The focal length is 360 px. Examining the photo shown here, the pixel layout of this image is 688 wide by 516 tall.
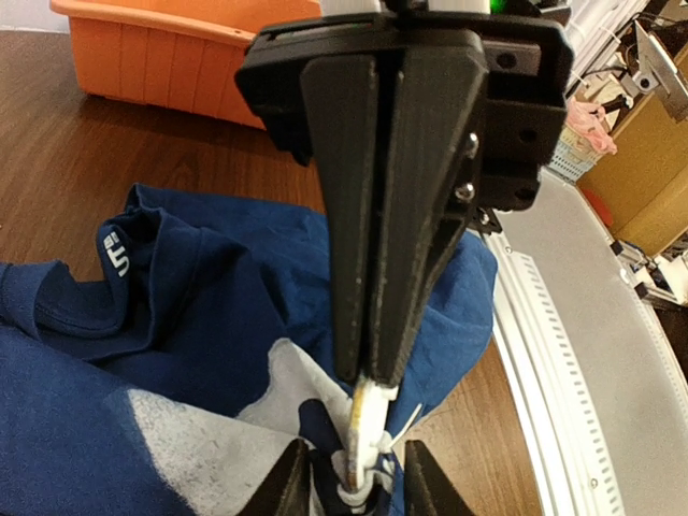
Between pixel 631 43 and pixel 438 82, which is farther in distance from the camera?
pixel 631 43

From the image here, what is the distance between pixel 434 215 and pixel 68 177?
27.9 cm

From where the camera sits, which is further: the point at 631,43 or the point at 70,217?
the point at 631,43

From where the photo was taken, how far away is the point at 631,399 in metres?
0.35

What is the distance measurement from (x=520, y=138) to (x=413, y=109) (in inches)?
1.99

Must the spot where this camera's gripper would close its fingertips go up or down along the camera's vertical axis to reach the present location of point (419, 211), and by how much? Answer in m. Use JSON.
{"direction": "up", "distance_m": 0.065}

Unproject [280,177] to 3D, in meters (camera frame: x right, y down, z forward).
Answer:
(-0.066, -0.081, 0.314)

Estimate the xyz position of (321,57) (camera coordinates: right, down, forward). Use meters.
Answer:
(-0.008, -0.055, 0.083)

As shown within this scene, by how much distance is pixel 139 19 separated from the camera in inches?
7.82

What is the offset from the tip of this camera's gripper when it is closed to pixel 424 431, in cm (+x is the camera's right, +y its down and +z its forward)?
(4.6, 5.6, 12.9)

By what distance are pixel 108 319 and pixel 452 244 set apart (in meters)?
0.16

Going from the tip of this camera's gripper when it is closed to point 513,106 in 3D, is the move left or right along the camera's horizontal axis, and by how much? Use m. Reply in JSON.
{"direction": "right", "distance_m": 0.046}

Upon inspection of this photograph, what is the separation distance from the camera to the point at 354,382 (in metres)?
0.08

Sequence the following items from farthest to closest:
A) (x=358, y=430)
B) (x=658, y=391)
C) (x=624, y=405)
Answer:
(x=658, y=391) → (x=624, y=405) → (x=358, y=430)

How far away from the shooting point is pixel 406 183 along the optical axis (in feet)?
0.24

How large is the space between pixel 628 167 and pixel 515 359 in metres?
2.69

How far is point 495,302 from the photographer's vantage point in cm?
34.2

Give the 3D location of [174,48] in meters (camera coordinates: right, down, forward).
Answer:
(-0.147, -0.180, 0.236)

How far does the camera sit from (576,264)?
49.3 centimetres

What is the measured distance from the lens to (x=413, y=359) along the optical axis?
0.690 feet

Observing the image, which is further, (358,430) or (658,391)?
(658,391)

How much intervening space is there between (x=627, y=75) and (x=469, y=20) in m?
0.78

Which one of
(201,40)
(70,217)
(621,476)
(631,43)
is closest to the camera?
(70,217)

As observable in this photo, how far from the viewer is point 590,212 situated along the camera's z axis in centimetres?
72.0

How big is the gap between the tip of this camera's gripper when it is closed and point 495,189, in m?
0.10

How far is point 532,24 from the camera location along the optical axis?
3.06 inches

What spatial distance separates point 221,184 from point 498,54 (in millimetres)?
244
